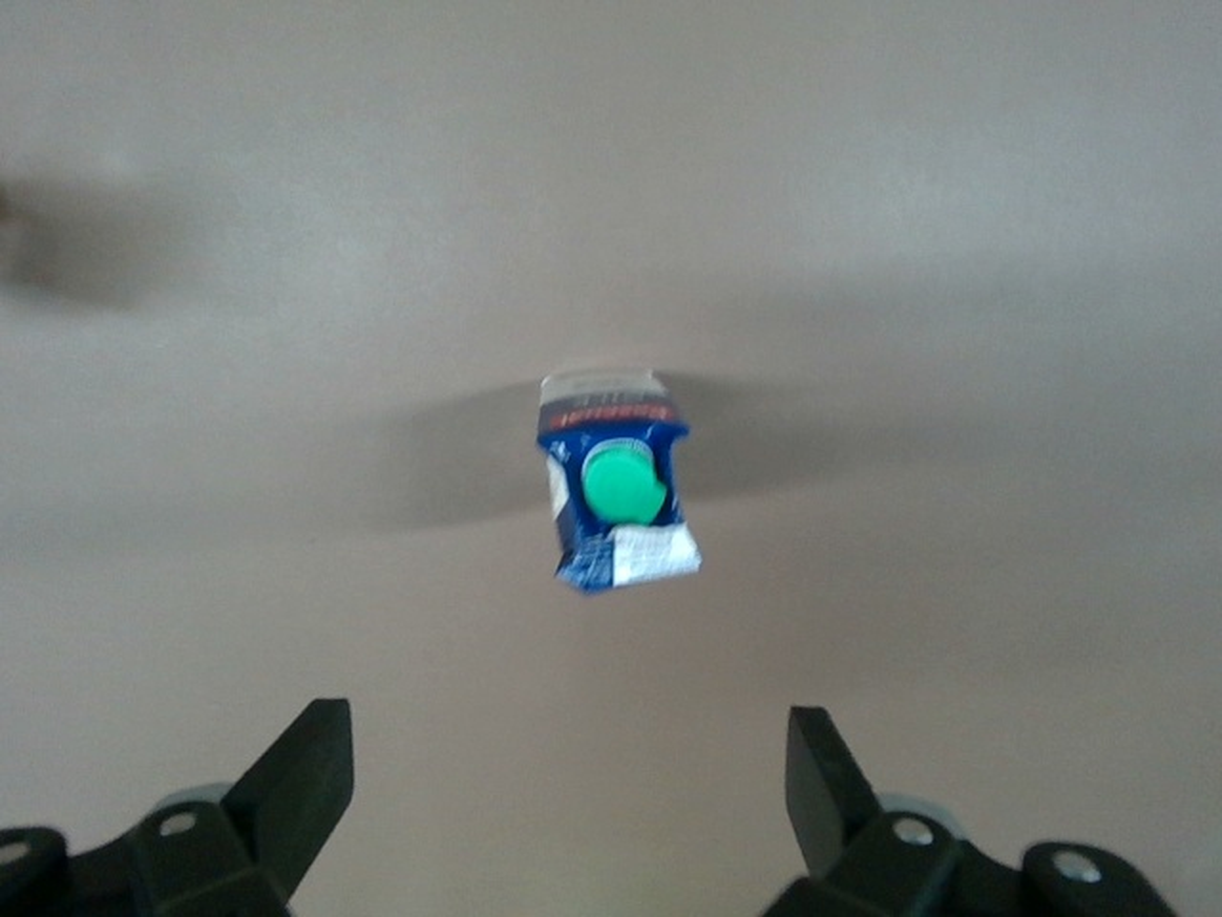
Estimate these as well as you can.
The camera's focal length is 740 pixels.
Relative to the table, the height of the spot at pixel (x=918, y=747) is 0.0 inches.
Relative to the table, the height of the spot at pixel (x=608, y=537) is 7.6 inches.
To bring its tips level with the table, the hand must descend 14.1 inches.
